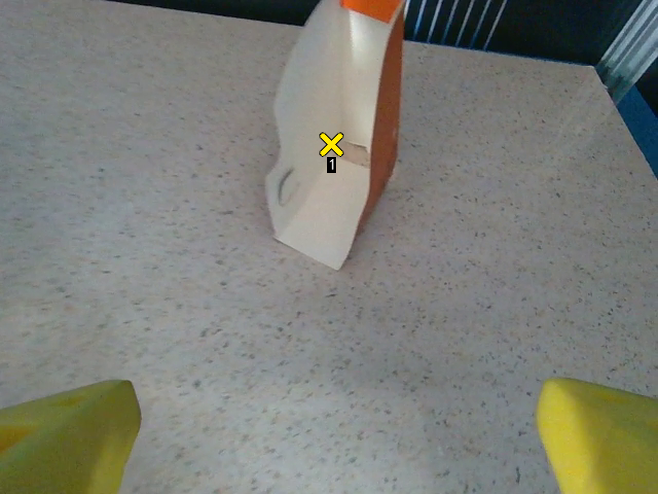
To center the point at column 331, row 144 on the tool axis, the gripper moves 2 mm to the left and 3 mm up.
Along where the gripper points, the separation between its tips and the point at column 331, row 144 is 273 mm.
